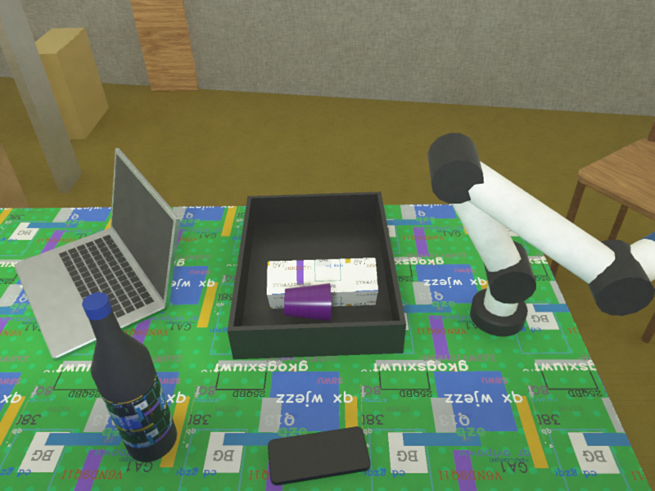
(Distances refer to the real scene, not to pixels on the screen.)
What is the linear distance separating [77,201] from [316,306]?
6.514 ft

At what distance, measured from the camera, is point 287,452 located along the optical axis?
0.807 m

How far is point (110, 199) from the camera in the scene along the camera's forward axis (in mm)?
2530

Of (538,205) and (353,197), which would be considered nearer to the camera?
(538,205)

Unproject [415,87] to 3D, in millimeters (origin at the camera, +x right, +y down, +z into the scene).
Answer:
(523, -941, 3219)

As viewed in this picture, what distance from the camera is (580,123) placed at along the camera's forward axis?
9.885 feet

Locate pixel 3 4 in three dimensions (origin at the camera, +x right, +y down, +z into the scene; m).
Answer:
(-1.245, -0.927, 2.084)

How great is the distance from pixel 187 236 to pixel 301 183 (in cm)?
141.2

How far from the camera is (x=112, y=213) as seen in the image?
121.6 cm

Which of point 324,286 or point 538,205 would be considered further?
point 324,286

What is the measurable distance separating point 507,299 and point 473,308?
0.080 metres

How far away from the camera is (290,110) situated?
126.88 inches

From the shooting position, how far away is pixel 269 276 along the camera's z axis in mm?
1004

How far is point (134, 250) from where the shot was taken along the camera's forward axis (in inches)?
44.58

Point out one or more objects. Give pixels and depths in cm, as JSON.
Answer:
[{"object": "laptop", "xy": [106, 266], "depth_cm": 113.4}, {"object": "phone", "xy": [318, 456], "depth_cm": 80.1}]

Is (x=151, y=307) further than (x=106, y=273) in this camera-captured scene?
No

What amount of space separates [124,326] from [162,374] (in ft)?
0.455

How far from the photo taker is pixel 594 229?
89.79 inches
